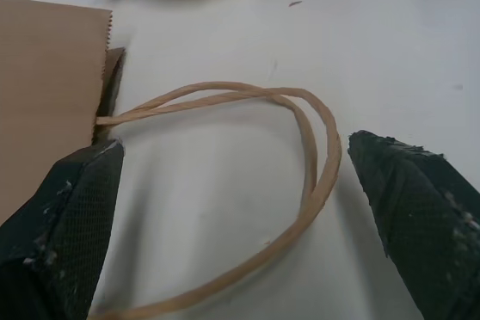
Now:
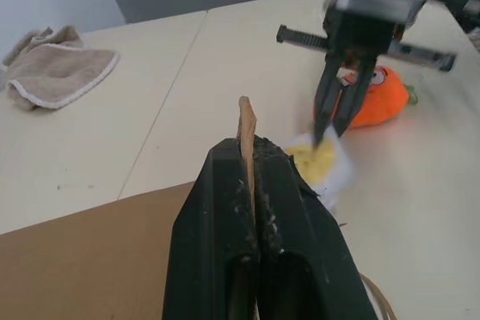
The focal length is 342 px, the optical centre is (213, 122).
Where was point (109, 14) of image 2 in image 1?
out of view
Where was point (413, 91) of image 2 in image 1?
out of view
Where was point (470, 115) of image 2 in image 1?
out of view
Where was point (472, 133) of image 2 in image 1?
out of view
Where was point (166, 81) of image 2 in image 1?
out of view
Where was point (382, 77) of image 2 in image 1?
out of view
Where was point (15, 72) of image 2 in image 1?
out of view
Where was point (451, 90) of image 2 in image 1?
out of view
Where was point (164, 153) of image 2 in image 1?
out of view
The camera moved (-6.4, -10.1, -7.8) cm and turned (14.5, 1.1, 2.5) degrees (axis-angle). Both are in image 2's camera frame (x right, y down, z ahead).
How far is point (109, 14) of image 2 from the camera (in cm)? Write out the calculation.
Same point in image 1: out of view, so can't triangulate
Depth by eye ≈ 95.5 cm
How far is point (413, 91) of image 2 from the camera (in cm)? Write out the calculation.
Same point in image 1: out of view, so can't triangulate
Depth by eye ≈ 35.2 cm
